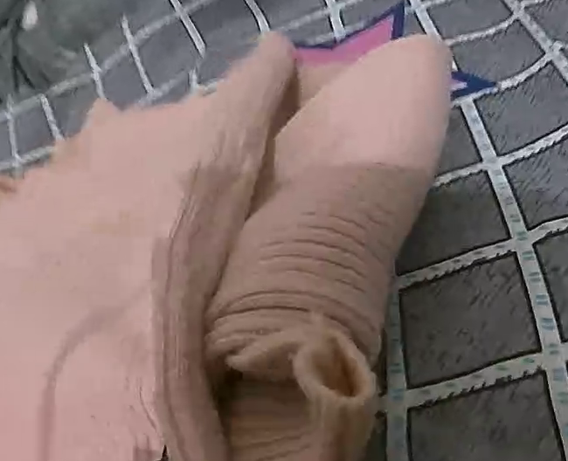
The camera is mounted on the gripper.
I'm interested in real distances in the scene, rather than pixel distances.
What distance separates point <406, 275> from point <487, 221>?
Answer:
30 mm
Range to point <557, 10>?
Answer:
201 mm
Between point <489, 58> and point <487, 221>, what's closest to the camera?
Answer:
Point <487, 221>
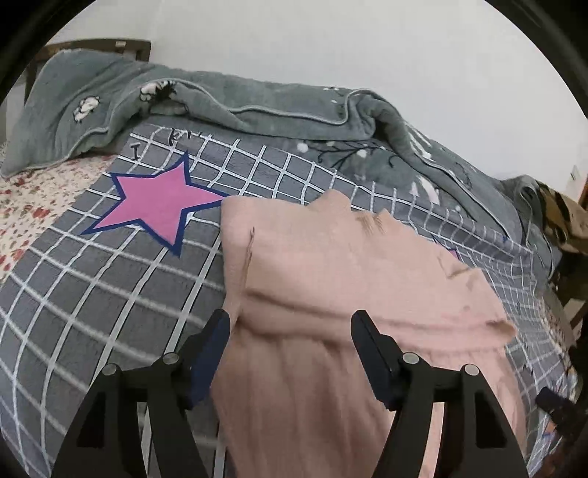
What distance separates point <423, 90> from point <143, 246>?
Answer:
923 mm
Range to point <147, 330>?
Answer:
122 mm
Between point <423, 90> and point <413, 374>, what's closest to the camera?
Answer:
Point <413, 374>
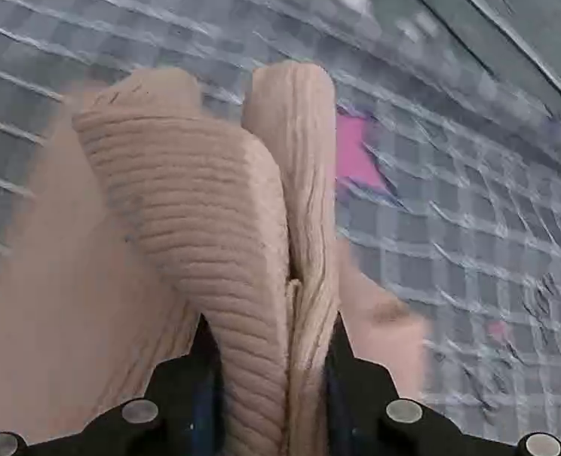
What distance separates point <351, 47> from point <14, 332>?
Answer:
341 mm
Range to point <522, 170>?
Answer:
467 mm
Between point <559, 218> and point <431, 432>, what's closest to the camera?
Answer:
Point <431, 432>
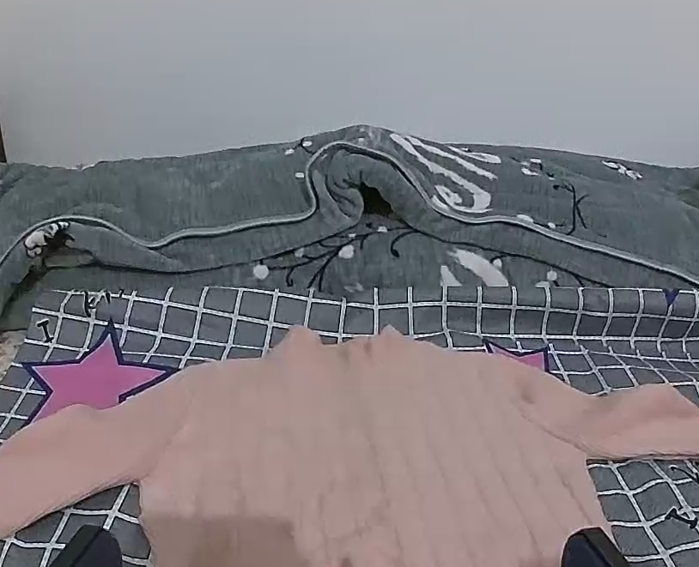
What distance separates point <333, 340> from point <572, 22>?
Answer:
799 mm
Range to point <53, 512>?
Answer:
344 mm
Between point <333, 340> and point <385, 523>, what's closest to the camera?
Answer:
Point <385, 523>
